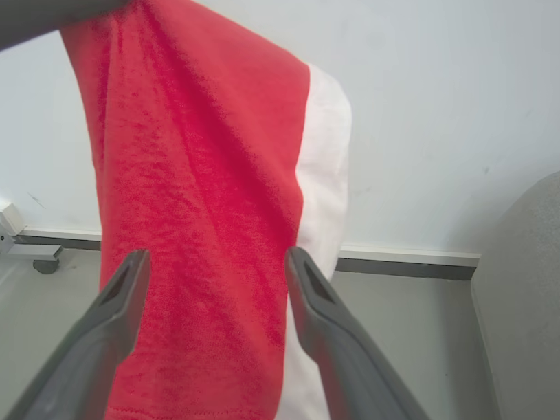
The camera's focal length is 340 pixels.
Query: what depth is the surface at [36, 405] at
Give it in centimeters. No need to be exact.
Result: about 5cm
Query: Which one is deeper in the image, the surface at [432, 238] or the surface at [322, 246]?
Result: the surface at [432, 238]
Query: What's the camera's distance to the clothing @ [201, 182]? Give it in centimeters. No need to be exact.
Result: about 16cm
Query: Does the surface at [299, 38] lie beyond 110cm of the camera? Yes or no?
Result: no
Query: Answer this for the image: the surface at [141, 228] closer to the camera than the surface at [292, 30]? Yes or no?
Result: yes
